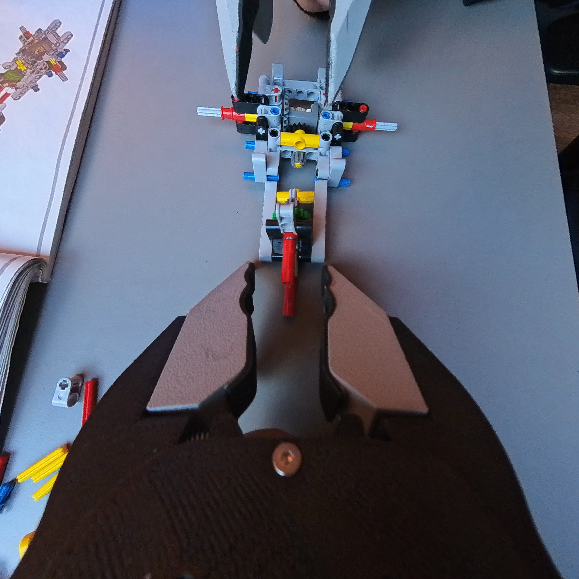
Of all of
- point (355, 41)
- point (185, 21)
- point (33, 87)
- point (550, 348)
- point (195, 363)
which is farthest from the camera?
point (185, 21)

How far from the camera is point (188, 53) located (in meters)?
0.194

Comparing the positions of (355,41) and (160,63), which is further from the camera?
(160,63)

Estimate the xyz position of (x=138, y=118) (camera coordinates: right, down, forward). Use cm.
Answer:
(-11.1, -12.6, 17.9)

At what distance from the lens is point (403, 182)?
0.561 feet

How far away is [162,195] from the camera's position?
0.165 meters

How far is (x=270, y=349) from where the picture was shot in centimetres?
14.3

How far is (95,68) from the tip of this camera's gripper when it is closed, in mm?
213

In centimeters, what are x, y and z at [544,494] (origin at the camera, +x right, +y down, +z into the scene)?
(13.4, 10.8, 12.8)

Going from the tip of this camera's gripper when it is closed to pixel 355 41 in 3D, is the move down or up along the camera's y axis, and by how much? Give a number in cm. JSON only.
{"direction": "up", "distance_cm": 10.9}

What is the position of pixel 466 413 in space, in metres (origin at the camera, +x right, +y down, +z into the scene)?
(0.045, 0.032, 0.062)

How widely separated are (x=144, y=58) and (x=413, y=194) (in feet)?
0.769

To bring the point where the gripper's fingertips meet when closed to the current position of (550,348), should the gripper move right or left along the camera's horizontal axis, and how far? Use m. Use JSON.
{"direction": "right", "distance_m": 0.157}

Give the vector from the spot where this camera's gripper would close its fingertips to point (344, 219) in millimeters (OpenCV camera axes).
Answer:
(37, -32, 12)

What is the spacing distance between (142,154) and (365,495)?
22.0 cm

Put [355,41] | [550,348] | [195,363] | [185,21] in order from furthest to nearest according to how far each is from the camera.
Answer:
[185,21], [550,348], [355,41], [195,363]

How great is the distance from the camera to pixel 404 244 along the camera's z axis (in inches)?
6.31

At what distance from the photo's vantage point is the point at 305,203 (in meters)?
0.159

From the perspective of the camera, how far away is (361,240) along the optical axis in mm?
161

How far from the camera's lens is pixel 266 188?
15.9 cm

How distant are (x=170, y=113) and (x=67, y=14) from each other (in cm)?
12.9

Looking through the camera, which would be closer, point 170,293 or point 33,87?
point 170,293

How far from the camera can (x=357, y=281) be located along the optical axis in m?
0.154

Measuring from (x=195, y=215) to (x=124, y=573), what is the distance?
0.161 m

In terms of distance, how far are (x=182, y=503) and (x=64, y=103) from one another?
0.852ft

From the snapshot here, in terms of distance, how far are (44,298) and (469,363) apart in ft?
0.845

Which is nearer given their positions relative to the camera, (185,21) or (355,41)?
(355,41)
